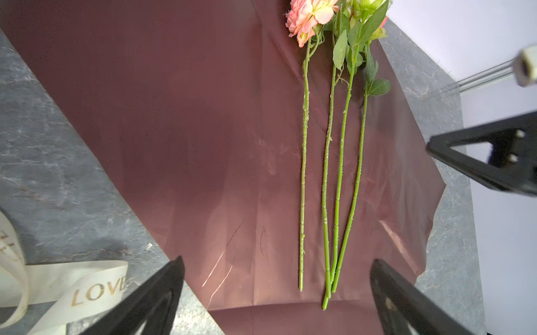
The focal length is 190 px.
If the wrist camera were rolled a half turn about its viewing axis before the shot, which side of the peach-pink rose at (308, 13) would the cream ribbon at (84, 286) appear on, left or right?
right

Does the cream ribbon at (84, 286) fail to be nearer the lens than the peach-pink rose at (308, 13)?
no

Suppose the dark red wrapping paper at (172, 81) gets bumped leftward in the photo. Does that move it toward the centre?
no

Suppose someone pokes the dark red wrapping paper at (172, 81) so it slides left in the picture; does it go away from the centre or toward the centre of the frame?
away from the centre

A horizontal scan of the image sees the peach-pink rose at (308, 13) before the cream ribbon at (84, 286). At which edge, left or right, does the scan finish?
left

